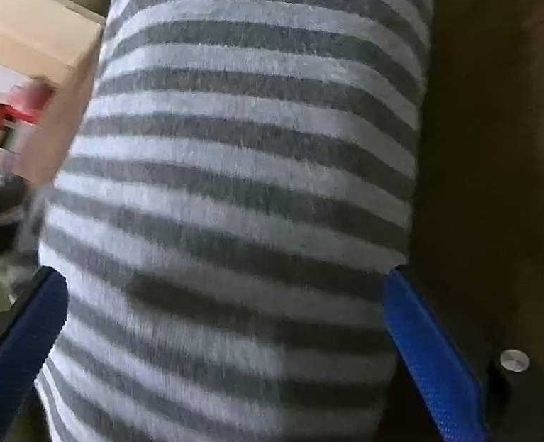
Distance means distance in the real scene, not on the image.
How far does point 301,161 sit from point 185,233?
0.037 meters

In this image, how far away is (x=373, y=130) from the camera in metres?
0.119

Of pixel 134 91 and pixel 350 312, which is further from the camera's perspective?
pixel 134 91

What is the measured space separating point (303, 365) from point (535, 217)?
0.301 feet

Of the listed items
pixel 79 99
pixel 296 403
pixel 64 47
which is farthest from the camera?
pixel 64 47

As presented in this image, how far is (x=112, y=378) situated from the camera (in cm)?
11.9

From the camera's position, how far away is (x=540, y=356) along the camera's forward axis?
0.119m

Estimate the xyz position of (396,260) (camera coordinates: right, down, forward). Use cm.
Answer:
(3.7, 1.2, 12.6)

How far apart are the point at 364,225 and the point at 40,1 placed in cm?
199.3

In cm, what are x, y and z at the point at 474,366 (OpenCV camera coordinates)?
(3.9, 2.9, 7.5)

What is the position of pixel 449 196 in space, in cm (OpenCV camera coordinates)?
(6.7, -0.7, 15.6)

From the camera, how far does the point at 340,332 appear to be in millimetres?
115

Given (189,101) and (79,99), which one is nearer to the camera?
(189,101)

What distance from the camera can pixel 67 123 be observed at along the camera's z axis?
0.514 metres

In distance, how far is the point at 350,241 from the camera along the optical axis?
0.115 metres

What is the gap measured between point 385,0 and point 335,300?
93 mm

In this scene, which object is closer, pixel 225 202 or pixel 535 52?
pixel 225 202

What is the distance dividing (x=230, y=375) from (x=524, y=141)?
0.408ft

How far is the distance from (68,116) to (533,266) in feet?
1.816

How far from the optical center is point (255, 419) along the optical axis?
0.344 ft

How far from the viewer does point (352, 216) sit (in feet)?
0.378

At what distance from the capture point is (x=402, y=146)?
0.130m

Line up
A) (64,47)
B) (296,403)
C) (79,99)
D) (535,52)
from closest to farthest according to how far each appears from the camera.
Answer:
1. (296,403)
2. (535,52)
3. (79,99)
4. (64,47)
